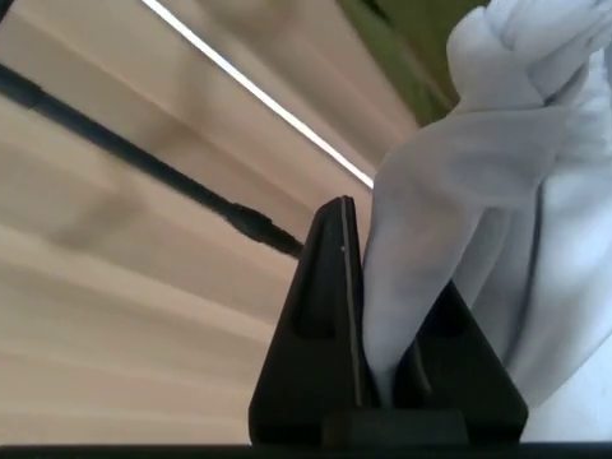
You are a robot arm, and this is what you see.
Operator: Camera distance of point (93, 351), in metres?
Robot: 0.806
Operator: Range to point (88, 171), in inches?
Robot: 23.3
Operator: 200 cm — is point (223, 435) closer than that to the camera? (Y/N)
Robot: Y
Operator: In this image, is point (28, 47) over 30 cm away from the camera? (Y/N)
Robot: Y
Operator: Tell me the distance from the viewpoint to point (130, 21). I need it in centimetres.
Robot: 50.4
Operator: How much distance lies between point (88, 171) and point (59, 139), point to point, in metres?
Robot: 0.054
